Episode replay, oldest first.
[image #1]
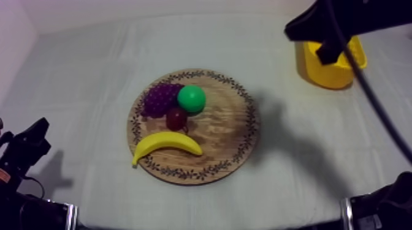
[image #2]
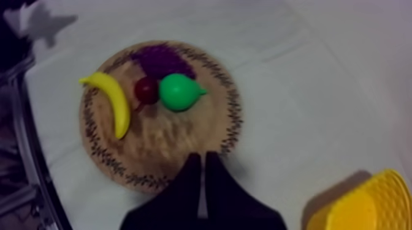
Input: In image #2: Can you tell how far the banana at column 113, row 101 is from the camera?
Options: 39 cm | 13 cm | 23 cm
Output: 39 cm
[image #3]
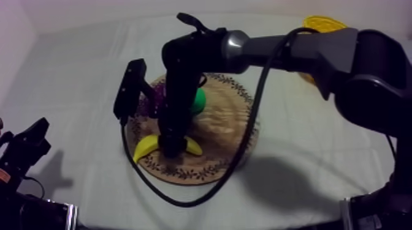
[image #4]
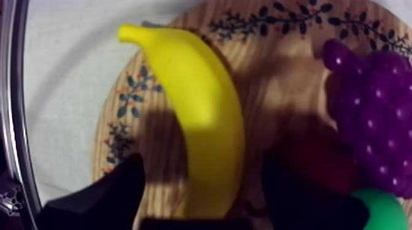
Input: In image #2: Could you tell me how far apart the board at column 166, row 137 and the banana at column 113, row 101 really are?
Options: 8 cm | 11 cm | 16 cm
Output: 11 cm
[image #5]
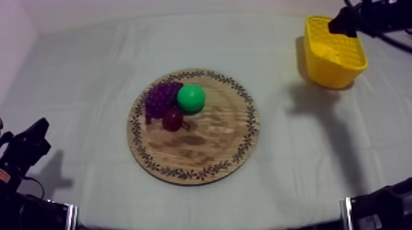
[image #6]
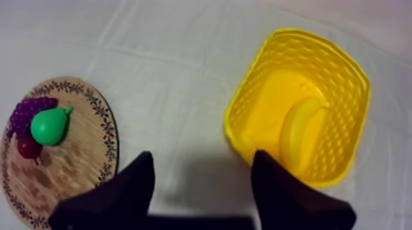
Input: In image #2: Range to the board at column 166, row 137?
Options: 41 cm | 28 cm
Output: 41 cm
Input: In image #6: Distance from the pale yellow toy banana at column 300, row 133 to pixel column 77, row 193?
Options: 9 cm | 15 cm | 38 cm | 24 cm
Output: 38 cm
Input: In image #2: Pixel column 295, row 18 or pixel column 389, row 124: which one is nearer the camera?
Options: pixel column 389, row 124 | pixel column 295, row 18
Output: pixel column 389, row 124
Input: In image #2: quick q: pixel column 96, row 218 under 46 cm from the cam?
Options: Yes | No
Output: Yes
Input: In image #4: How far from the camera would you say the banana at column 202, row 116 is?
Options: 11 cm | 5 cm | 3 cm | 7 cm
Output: 11 cm
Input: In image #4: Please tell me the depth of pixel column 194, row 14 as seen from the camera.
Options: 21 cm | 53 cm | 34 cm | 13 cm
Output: 13 cm
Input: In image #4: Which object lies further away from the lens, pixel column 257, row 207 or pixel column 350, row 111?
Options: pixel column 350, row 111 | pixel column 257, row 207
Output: pixel column 257, row 207
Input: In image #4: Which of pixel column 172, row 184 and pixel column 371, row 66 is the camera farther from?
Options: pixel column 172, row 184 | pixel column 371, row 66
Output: pixel column 172, row 184
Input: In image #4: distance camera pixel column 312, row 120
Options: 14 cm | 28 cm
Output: 14 cm
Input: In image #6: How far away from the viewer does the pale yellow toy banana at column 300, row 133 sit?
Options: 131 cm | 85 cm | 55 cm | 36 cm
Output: 36 cm
